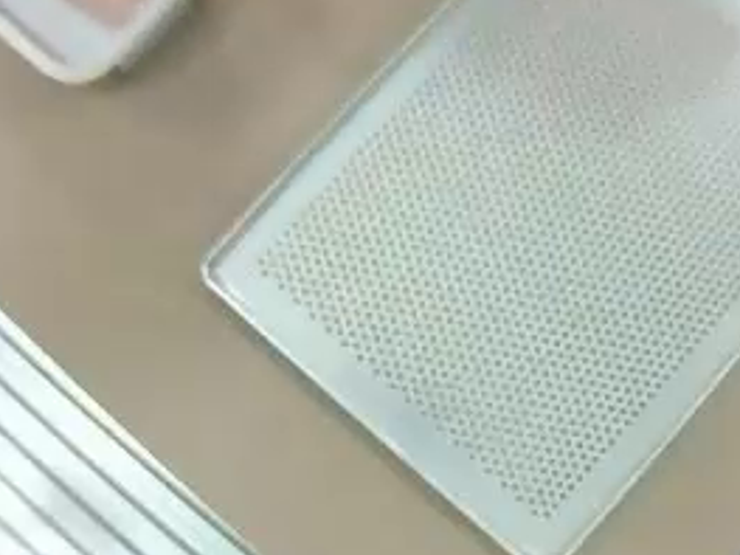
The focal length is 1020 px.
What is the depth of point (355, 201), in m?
0.656
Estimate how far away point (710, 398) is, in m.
0.675
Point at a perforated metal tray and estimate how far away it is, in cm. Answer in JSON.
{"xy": [561, 201], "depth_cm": 66.5}
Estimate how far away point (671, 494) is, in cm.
67.8
